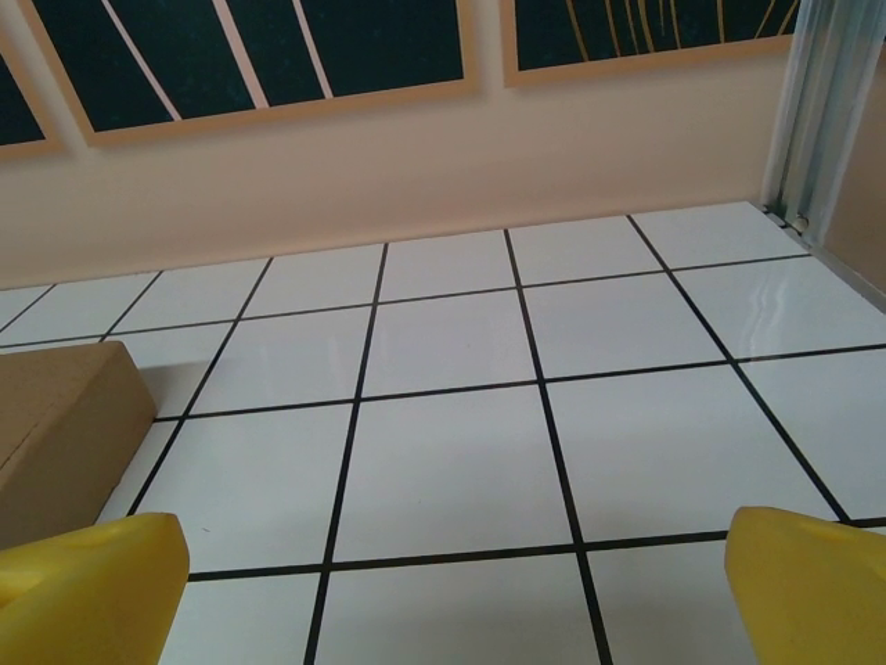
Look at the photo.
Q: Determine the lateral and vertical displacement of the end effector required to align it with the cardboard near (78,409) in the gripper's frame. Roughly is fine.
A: 17 cm left, 7 cm down.
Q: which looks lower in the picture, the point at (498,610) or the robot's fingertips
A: The point at (498,610).
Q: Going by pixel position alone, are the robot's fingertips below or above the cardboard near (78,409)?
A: Below.
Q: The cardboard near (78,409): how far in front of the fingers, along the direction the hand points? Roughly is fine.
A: 14 cm.
